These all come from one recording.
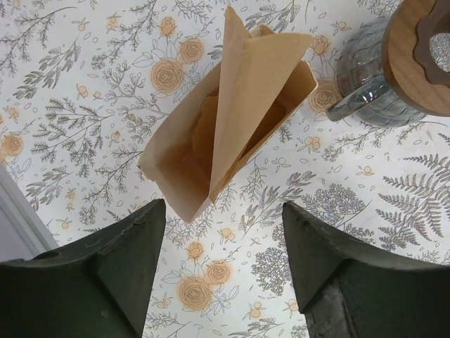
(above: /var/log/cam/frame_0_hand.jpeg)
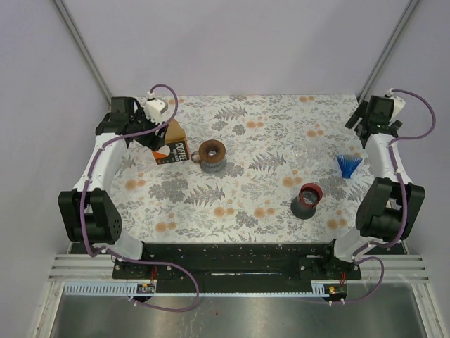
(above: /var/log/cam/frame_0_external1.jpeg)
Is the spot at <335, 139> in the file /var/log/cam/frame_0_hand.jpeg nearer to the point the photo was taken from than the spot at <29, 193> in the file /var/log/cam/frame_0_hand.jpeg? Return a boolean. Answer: true
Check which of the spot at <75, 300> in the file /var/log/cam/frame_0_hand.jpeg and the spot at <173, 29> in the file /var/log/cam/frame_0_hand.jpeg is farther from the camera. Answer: the spot at <173, 29> in the file /var/log/cam/frame_0_hand.jpeg
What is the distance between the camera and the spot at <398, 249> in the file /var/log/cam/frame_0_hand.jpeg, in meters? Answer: 0.306 m
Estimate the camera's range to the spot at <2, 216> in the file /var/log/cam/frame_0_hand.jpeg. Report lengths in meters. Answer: 0.387 m
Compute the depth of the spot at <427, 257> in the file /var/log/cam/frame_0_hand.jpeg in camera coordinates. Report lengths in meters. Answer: 0.304 m
